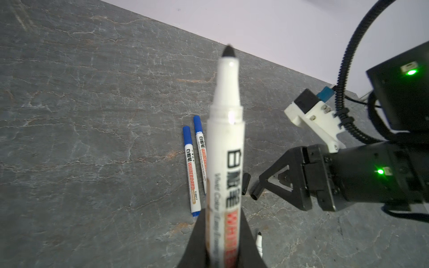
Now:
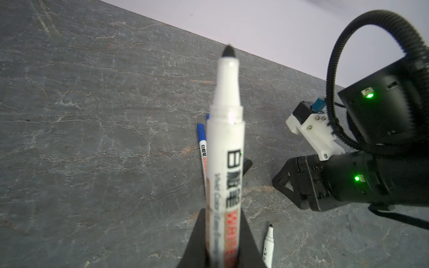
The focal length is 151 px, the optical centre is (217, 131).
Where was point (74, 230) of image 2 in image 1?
[38, 250]
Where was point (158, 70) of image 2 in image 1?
[142, 69]
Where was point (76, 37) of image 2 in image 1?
[49, 32]
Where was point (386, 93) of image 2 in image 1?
moved
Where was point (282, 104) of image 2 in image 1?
[273, 104]
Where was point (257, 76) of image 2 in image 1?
[248, 75]
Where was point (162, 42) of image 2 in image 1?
[147, 38]
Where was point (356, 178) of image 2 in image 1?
moved
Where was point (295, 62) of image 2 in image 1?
[287, 61]
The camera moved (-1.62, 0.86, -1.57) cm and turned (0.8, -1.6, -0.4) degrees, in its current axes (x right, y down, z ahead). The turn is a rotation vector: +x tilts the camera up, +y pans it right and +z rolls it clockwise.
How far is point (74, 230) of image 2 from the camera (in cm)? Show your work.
In image 1: (38, 250)
Lens distortion: small, but non-square pixels can throw off triangulation
Estimated depth ≈ 17.8 cm
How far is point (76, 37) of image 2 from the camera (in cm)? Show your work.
In image 1: (49, 32)
Lens distortion: small, but non-square pixels can throw off triangulation
Estimated depth ≈ 31.5 cm
